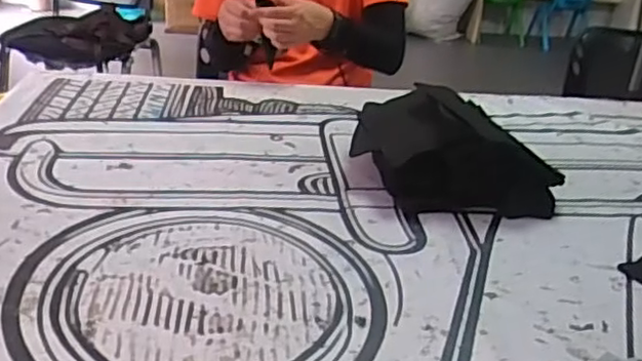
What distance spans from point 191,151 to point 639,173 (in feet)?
2.477

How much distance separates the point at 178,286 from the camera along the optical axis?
73.1cm

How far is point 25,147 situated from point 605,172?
0.942 m

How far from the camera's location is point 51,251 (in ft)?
2.516

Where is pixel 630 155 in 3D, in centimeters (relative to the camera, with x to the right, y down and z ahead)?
(55.9, -4.5, 122.1)

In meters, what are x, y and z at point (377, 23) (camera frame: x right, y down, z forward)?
(0.140, -0.386, 1.657)

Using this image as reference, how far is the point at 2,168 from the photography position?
3.073ft

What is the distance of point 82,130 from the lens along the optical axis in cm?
110.2

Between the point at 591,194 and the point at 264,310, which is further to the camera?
the point at 591,194

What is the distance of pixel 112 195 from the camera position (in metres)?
0.906

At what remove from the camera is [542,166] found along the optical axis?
3.107 ft

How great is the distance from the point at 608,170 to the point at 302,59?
2.505ft

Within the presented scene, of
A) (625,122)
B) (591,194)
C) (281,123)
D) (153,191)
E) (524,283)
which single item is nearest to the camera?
(524,283)

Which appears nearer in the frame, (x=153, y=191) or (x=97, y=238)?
(x=97, y=238)

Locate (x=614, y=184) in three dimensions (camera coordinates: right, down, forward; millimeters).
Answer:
(486, 6, 1117)

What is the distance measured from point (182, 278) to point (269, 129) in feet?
1.554

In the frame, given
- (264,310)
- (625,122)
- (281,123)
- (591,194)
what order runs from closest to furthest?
(264,310)
(591,194)
(281,123)
(625,122)

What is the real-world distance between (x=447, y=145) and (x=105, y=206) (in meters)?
0.456

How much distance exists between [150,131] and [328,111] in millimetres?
338

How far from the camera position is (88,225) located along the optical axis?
2.725 ft

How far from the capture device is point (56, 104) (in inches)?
46.48

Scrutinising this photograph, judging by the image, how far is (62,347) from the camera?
24.85 inches

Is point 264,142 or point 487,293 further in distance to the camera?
point 264,142
